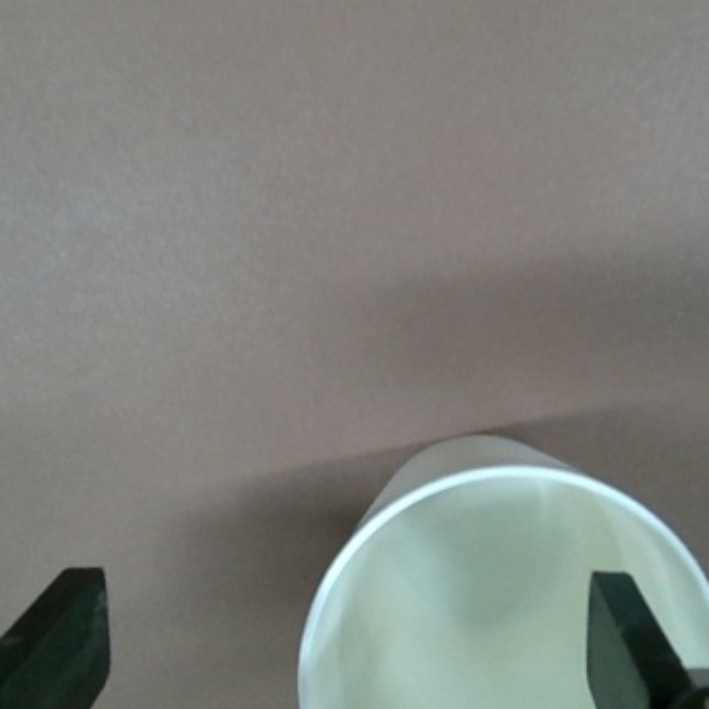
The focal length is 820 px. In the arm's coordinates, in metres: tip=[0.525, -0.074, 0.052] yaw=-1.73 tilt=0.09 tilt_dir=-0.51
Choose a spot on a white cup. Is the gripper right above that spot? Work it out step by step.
White cup: pixel (442, 653)
Where the gripper would land: (347, 618)
Error right in the picture ≈ 0.022 m
Error up in the picture ≈ -0.027 m
Picture right, in the arm's axes = (cos(yaw), sin(yaw)) = (cos(-1.73), sin(-1.73)) = (-0.159, -0.987)
Picture up, in the arm's axes = (-sin(yaw), cos(yaw)) = (0.987, -0.159)
Move = error right · picture right + error up · picture up = 0.022 · (-0.159, -0.987) + (-0.027) · (0.987, -0.159) = (-0.030, -0.017) m
New position = tip + move = (0.525, -0.074) + (-0.030, -0.017) = (0.495, -0.091) m
Length of the move = √((-0.030)² + (-0.017)²) = 0.034 m
Lined up (within 0.02 m)? 0.034 ≥ 0.02, so no
